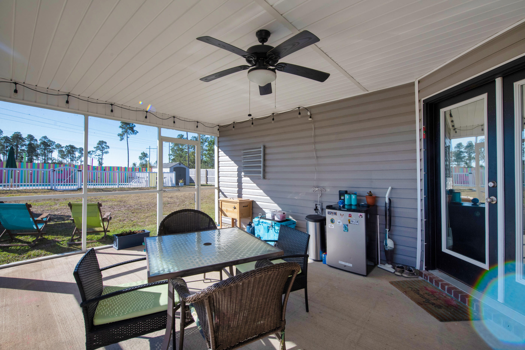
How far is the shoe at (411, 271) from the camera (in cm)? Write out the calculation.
Opposite edges: (402, 275), (419, 275)
Real span parallel to the image plane ≈ 22.0 cm
Apparent span = 419 − 402 = 17 px
Focal length ≈ 220 px
Distance from the camera = focal length × real span ÷ apparent span = 220 × 22.0 ÷ 17 = 284.7 cm
